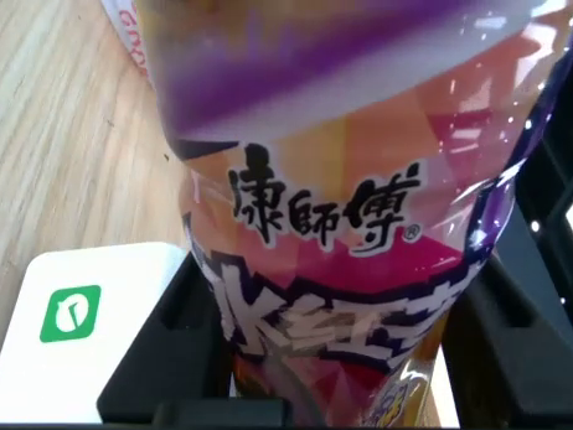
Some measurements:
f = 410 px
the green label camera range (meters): 0.120
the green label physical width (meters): 0.016
